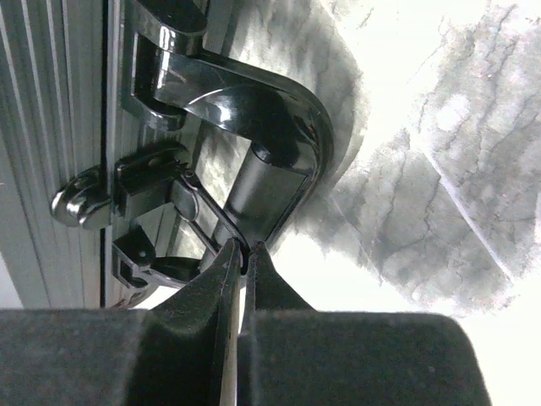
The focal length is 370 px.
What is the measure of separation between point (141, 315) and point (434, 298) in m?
0.115

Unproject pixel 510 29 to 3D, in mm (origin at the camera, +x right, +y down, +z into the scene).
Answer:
(53, -39, 82)

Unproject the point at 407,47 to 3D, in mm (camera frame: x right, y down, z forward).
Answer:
(36, -41, 98)

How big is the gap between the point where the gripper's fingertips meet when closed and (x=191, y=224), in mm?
30

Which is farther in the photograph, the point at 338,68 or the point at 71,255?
the point at 71,255

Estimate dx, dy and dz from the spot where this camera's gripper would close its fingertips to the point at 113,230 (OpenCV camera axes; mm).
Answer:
(-62, -5, 16)

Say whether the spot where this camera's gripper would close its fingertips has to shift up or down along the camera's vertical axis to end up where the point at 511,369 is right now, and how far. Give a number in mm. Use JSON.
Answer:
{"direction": "down", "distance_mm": 34}

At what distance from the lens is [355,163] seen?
124 millimetres

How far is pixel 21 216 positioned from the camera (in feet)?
0.393

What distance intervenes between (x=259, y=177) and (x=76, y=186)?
65 millimetres

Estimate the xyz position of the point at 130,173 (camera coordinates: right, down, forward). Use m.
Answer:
(-0.053, -0.011, 0.137)

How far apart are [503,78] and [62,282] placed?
18.4cm

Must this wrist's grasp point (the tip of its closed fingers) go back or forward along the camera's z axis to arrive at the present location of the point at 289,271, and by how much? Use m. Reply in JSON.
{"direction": "forward", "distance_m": 0.026}

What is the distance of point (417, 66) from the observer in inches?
3.87

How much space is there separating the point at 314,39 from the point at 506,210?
0.244ft

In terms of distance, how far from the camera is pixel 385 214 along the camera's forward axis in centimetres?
12.5

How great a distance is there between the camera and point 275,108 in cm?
10.4

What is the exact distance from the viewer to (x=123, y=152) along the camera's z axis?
131mm

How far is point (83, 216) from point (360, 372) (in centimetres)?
12.5

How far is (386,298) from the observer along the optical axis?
13.9cm

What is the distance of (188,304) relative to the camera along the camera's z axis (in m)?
0.081

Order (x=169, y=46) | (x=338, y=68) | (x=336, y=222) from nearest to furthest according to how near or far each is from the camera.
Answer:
(x=169, y=46)
(x=338, y=68)
(x=336, y=222)

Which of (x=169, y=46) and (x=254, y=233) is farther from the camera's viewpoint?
(x=254, y=233)

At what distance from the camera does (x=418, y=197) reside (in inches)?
4.48

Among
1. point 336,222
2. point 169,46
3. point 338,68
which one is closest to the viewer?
point 169,46

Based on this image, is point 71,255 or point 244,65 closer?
point 244,65
